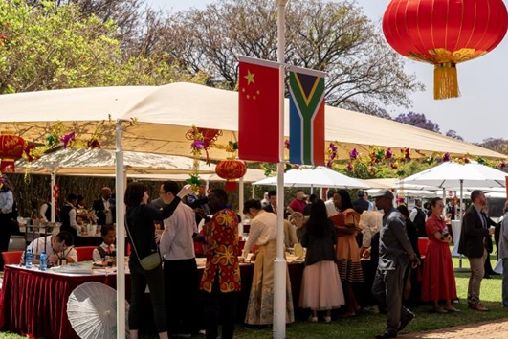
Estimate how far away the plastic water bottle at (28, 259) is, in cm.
1106.2
